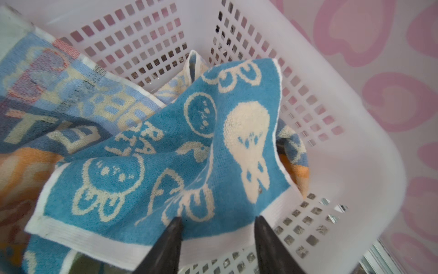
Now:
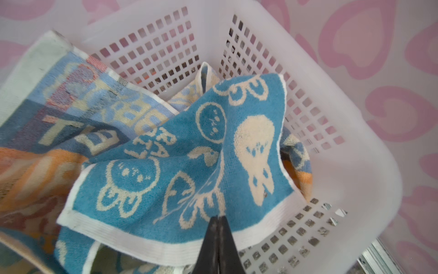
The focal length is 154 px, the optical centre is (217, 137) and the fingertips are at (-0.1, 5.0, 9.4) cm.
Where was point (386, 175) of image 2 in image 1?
[389, 166]
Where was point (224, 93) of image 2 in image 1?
[214, 82]
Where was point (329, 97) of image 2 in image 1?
[327, 83]
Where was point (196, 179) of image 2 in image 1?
[185, 177]
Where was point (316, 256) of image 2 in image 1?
[316, 257]
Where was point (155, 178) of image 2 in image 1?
[139, 177]
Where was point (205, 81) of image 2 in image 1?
[194, 71]
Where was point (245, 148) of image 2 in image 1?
[236, 139]
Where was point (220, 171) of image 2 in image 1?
[209, 165]
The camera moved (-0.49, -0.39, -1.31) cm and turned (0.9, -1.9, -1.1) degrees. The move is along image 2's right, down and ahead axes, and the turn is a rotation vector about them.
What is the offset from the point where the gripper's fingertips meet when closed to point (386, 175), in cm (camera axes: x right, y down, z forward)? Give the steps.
Same point in image 1: (389, 166)
Lens distortion: small
Corrected for the turn = (389, 166) rotated by (-0.9, 1.9, 1.1) degrees = (401, 173)
Shift in x = 401 − 386 = 15 px
Pixels from centre = 401 − 217 = 184 px
Depth = (focal length × move right − pixels from centre × move ahead) / shift = (154 × (-0.49) − 184 × (-1.31)) / 15 = (-75.46 − (-241.04)) / 15 = 165.58 / 15 = 11.0 cm
Right of the camera ≈ 12.2 cm
Down from the camera ≈ 2.6 cm
From the fingertips = (right, down, depth) − fingertips = (12.2, 2.6, 11.0) − (-0.1, 5.0, 9.4) = (12.3, -2.4, 1.6) cm
Between the fingers? no
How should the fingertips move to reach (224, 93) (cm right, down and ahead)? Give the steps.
Same point in image 1: (214, 82)
Lens distortion: small
Corrected for the turn = (214, 82) rotated by (-0.9, 1.9, 1.1) degrees = (220, 85)
Shift in y = 85 − 93 = -8 px, too small to triangulate
Depth ≈ 15.4 cm
Right of the camera ≈ 0.7 cm
Down from the camera ≈ -4.1 cm
From the fingertips = (right, down, depth) − fingertips = (0.7, -4.1, 15.4) − (-0.1, 5.0, 9.4) = (0.8, -9.1, 6.0) cm
Between the fingers? no
